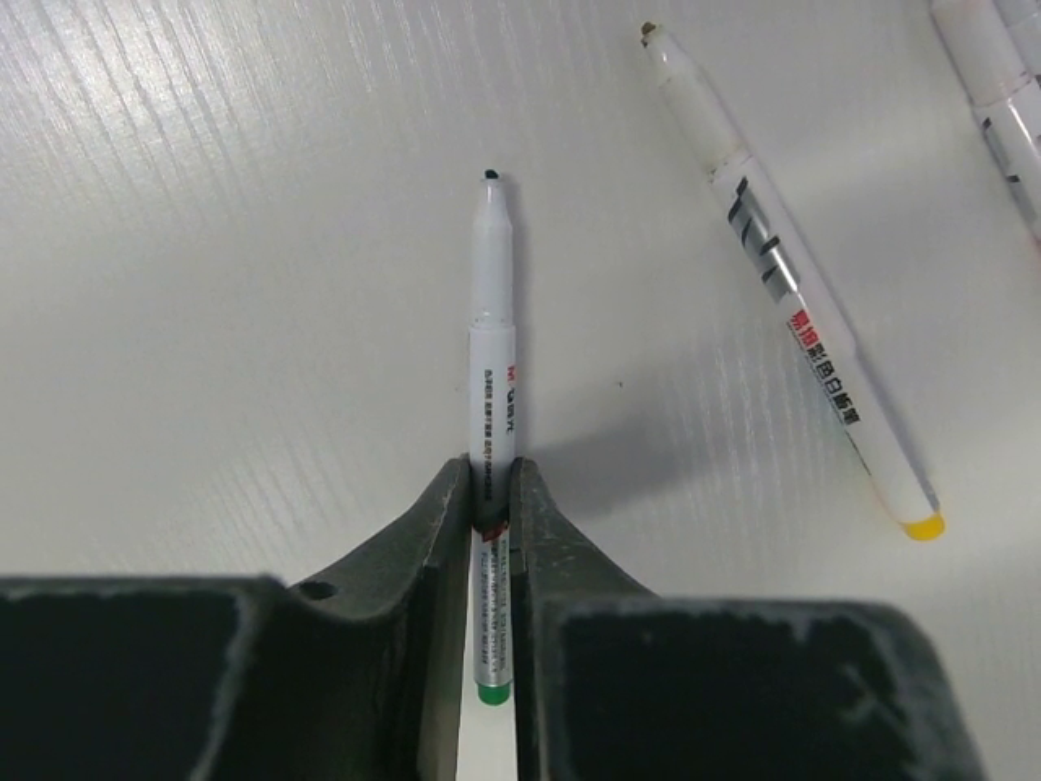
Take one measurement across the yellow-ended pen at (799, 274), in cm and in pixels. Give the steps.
True size ≈ 1.1 cm
Opposite edges: (768, 292), (819, 264)
Size in pixels = √((819 - 768)² + (292 - 264)²) = 58 px
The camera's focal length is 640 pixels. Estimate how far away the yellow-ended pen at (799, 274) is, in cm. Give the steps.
Depth = focal length × true size / size in pixels = 640 × 1.1 / 58 = 12.1 cm
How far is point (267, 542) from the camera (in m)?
0.153
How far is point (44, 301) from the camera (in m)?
0.133
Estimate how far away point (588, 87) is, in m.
0.117
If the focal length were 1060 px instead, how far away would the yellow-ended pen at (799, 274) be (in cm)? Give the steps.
Depth = focal length × true size / size in pixels = 1060 × 1.1 / 58 = 20.1 cm
